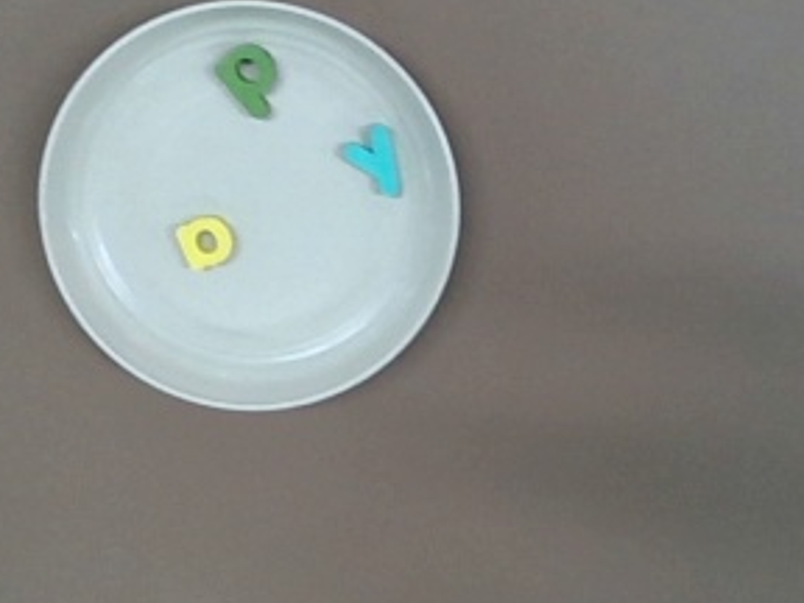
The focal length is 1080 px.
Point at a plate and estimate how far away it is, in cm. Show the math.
Position in the image: (249, 177)
Edge pixels: (40, 205), (459, 205)
Size in the image = 459 - 40 = 419 px
Real size ≈ 19.9 cm
Distance = focal length × real size / size in the image = 1080 × 19.9 / 419 = 51.3 cm
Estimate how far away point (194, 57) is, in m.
0.51
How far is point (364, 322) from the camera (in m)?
0.54
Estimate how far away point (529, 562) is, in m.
0.58
